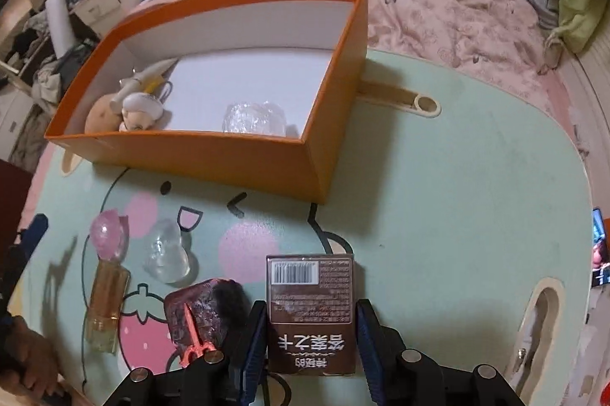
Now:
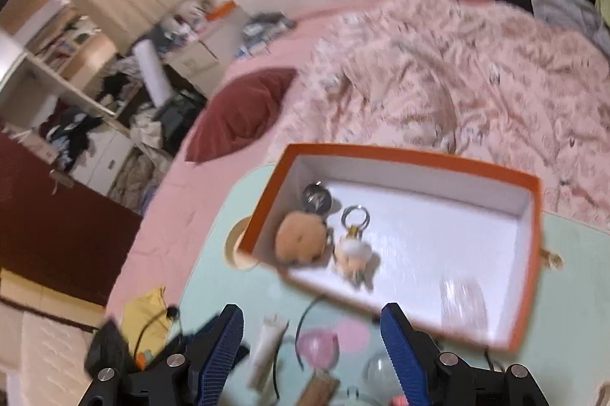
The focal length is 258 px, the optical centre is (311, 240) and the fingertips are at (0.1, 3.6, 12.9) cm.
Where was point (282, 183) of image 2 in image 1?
[97, 72]
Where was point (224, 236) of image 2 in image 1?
[64, 148]
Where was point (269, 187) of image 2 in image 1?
[81, 75]
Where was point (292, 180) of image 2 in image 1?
[112, 69]
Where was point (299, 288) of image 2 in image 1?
[104, 173]
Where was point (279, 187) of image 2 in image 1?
[94, 76]
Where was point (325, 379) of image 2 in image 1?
[112, 271]
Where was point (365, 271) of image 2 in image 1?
[153, 126]
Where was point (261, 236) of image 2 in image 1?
[71, 122]
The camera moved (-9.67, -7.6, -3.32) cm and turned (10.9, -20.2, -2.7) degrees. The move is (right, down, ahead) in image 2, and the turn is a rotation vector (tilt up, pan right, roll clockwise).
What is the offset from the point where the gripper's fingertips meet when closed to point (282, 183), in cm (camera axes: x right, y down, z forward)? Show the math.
In image 1: (97, 72)
Lens distortion: too large to triangulate
Estimated depth ≈ 26.5 cm
Right of the camera = (x - centre x) * depth / focal length = (282 - 311) * 26.5 / 258 = -3.0 cm
Down from the camera = (y - centre y) * depth / focal length = (183 - 240) * 26.5 / 258 = -5.9 cm
From the fingertips = (right, down, depth) - fingertips = (-3.0, -5.9, 26.5) - (0.1, 3.6, 12.9) = (-3.1, -9.5, 13.6) cm
Between the fingers? no
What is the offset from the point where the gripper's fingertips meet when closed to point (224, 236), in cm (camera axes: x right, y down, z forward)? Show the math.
In image 1: (64, 148)
Lens distortion: too large to triangulate
Estimated depth ≈ 34.4 cm
Right of the camera ≈ -12.0 cm
Down from the camera ≈ -0.6 cm
From the fingertips = (right, down, depth) - fingertips = (-12.0, -0.6, 34.4) - (0.1, 3.6, 12.9) = (-12.1, -4.2, 21.5) cm
Between the fingers? no
